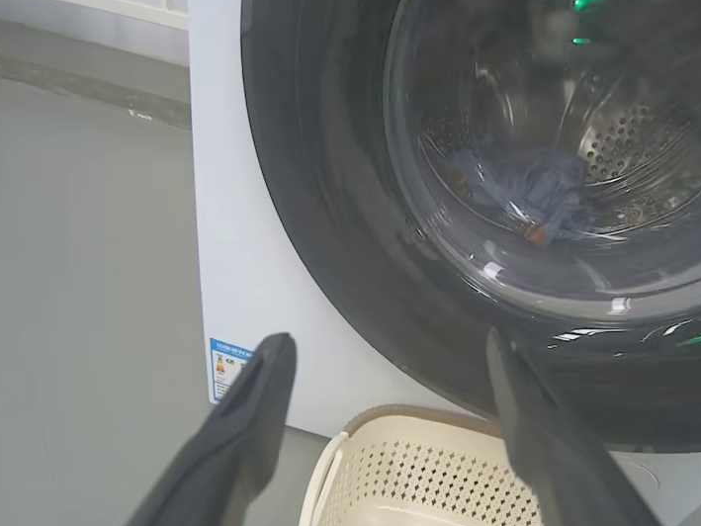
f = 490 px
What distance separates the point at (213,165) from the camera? 42.0 cm
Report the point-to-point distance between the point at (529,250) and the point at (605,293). 7.2 cm
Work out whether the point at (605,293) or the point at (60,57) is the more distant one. The point at (60,57)
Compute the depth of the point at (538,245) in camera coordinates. 41.6 cm
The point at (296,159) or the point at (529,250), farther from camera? The point at (529,250)
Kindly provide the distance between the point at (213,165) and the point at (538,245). 28.9 cm
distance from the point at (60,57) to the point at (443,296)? 124.9 cm
